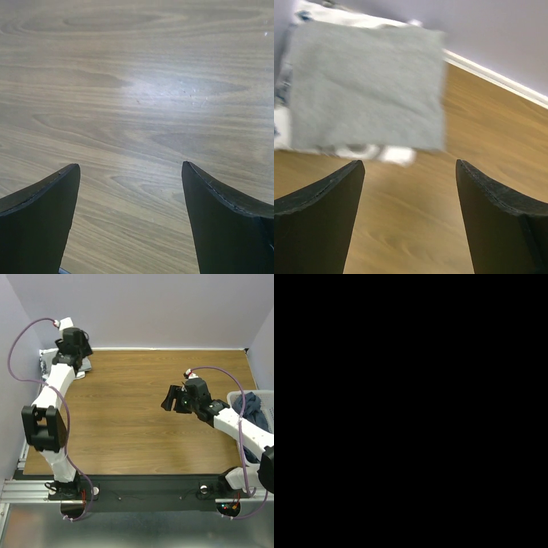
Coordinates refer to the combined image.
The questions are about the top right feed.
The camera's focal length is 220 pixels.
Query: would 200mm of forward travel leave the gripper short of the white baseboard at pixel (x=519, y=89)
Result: Yes
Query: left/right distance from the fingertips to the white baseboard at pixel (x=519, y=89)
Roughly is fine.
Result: 0.20m right
